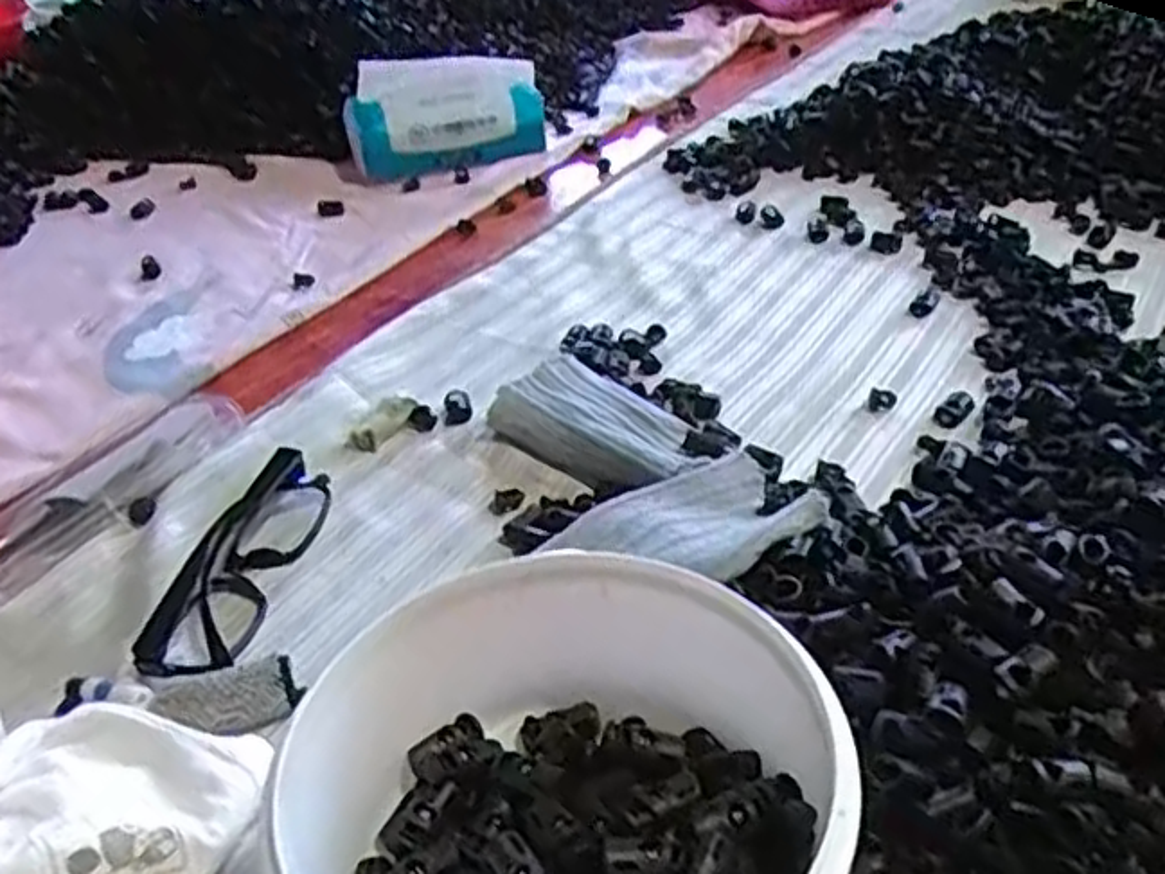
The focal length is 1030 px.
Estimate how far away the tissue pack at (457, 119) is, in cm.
93.1
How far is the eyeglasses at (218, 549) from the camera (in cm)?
46.9
